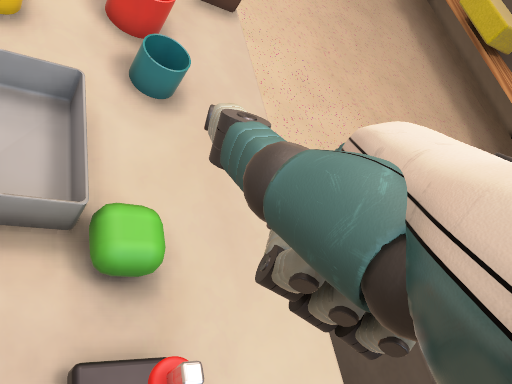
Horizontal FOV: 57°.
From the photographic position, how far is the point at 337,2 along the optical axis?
3.687m

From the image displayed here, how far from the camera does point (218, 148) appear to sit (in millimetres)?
150

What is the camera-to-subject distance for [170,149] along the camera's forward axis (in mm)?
683

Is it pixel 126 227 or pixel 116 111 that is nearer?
pixel 126 227

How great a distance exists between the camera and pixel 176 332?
1.755ft

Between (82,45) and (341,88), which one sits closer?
(82,45)

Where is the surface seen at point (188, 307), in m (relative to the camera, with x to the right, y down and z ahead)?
(-0.080, 0.137, 0.560)

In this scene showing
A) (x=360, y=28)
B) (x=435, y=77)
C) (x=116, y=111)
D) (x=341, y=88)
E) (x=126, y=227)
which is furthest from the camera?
(x=435, y=77)

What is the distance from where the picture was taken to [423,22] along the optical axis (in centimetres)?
459.8

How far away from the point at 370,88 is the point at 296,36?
2.005ft

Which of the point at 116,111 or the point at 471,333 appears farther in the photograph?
the point at 116,111

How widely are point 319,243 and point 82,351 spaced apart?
0.441m

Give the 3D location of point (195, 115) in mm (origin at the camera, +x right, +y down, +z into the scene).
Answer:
(-96, -122, 752)

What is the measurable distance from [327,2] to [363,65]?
2.124 ft

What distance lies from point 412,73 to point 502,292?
3.963m

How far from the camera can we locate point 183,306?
557mm

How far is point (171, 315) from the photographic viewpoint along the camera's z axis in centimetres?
54.3

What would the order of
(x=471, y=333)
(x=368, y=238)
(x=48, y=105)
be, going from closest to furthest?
(x=471, y=333), (x=368, y=238), (x=48, y=105)

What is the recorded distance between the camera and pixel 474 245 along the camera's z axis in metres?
0.069

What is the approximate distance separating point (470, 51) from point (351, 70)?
2.092 metres

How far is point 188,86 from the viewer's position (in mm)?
782

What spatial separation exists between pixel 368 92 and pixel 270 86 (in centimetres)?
89.5

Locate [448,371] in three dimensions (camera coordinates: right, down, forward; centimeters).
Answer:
(2.8, 2.6, 7.0)
